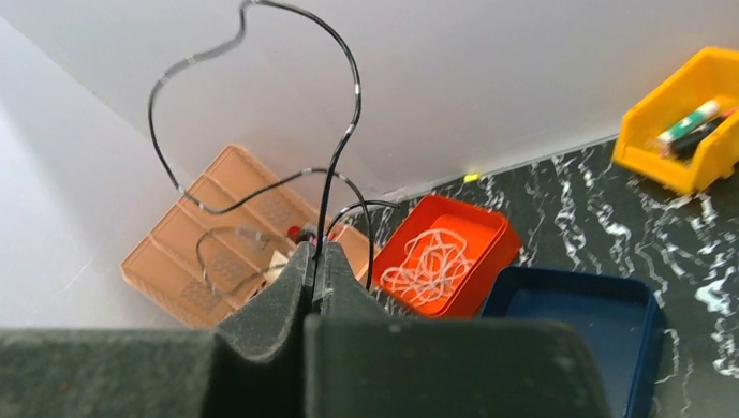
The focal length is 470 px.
[INFO] depth of the spot at pixel column 681, row 267: 0.560 metres.
[INFO] lens-to-spot at pixel column 471, row 222 distance: 0.786 metres.
[INFO] farther from camera (the spot at pixel column 285, row 223 vs the spot at pixel column 456, row 299): The spot at pixel column 285, row 223.
[INFO] distance camera to the spot at pixel column 92, row 287: 0.842 metres.
[INFO] the spot at pixel column 124, row 176 z distance from camera: 0.940 metres.
[INFO] the spot at pixel column 319, row 167 depth: 0.978 metres.
